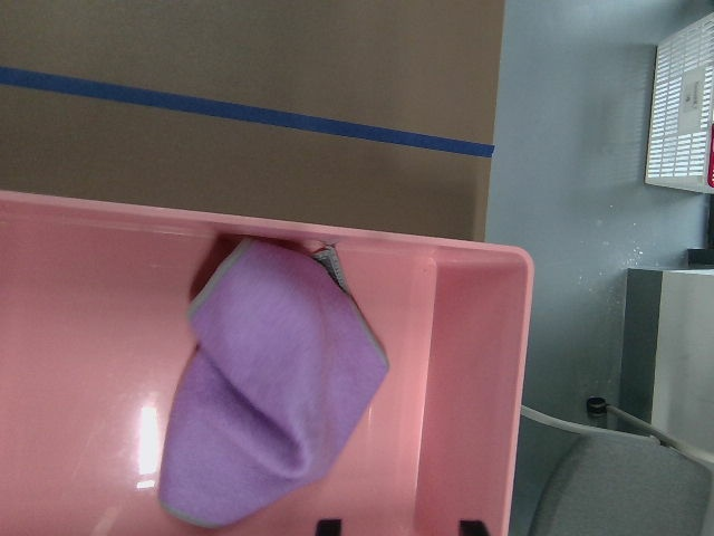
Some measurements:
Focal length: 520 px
the depth at point (x=227, y=292) in cm? Tell me briefly. Roughly 31.2 centimetres from the viewpoint.
Do you think point (x=647, y=201) or point (x=211, y=29) is closer to the camera? Tell me briefly. point (x=211, y=29)
Depth check: which is nearer the camera, point (x=127, y=509) or point (x=601, y=153)? Tell me briefly. Point (x=127, y=509), it seems.
distance camera point (x=238, y=334)
Answer in cm. Tell me briefly. Close to 31.2 centimetres.
